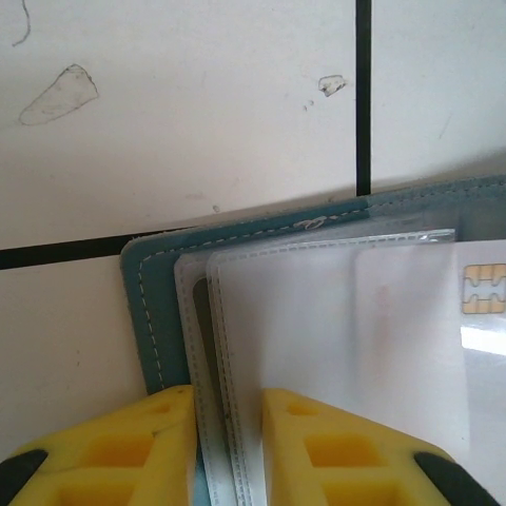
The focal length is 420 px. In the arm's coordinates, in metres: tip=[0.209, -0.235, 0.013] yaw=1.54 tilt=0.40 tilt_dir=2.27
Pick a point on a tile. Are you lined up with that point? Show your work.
Tile: pixel (30, 348)
Going straight down, the gripper lands at: (229, 407)
Error right in the image: about -0.041 m
Error up in the image: about 0.017 m
Image right, in the arm's axes = (cos(yaw), sin(yaw)) = (cos(1.54), sin(1.54)) = (0.031, 1.000)
Image up, in the arm's axes = (-sin(yaw), cos(yaw)) = (-1.000, 0.031)
Move = error right * image right + error up * image up = -0.041 * (0.031, 1.000) + 0.017 * (-1.000, 0.031) = (-0.018, -0.040) m
Target = tip + move = (0.209, -0.235) + (-0.018, -0.040) = (0.191, -0.275) m
Length of the move = sqrt((-0.018)^2 + (-0.040)^2) = 0.044 m
Lined up (within 0.02 m)? 0.044 >= 0.02, so no
